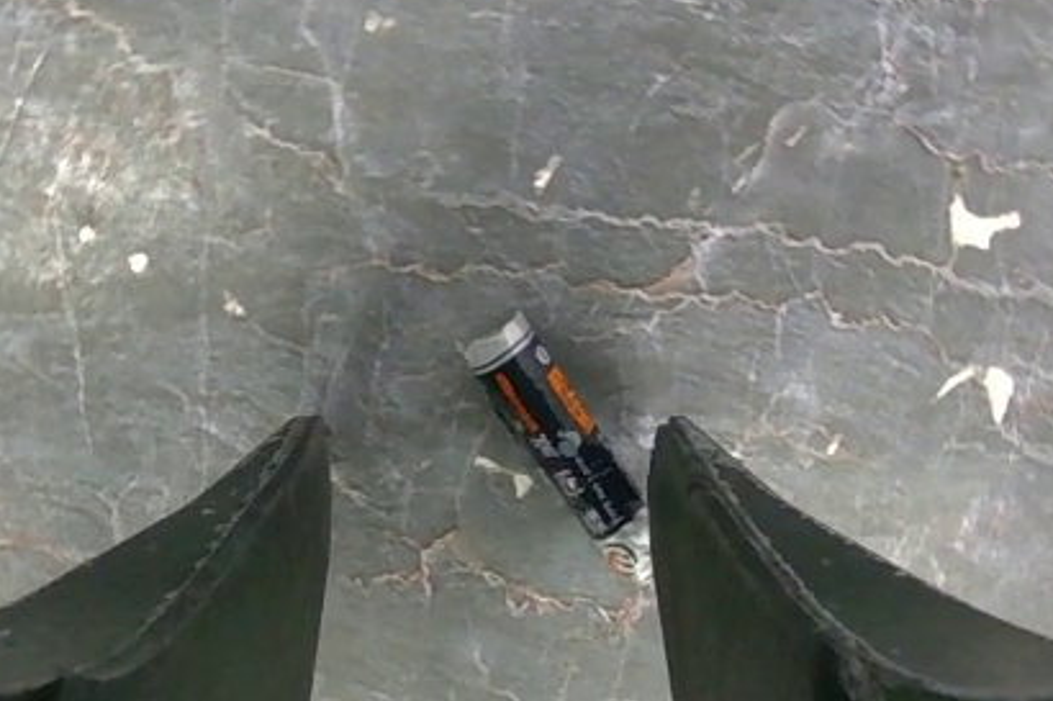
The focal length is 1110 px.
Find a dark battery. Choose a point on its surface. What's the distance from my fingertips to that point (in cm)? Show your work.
Where the fingertips would meet: pixel (488, 439), depth: about 15.0 cm
Dark battery: pixel (540, 406), depth: about 15.0 cm
Ahead = object depth - fingertip depth = 15.0 - 15.0 = 0.0 cm
Right of the fingertips: about 0.7 cm
Down from the fingertips: about -0.4 cm
Total distance = sqrt(ahead^2 + right^2 + down^2) = sqrt(0.0^2 + 0.7^2 + (-0.4)^2) = 0.8 cm
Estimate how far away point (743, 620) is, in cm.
9.2
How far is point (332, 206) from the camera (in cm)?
15.0
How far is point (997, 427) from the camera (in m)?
0.17
